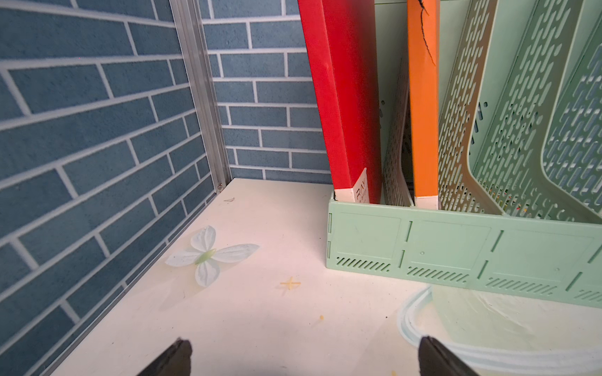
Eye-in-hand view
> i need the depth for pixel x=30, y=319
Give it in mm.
Depth: 230 millimeters.
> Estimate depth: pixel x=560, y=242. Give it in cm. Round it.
The camera is 21 centimeters from pixel x=560, y=242.
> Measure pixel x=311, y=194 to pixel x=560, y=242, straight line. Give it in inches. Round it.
Just about 13 inches.
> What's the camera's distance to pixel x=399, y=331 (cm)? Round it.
About 22 centimeters.
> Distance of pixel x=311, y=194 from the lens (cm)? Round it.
Around 44 centimeters.
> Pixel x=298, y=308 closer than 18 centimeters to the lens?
no
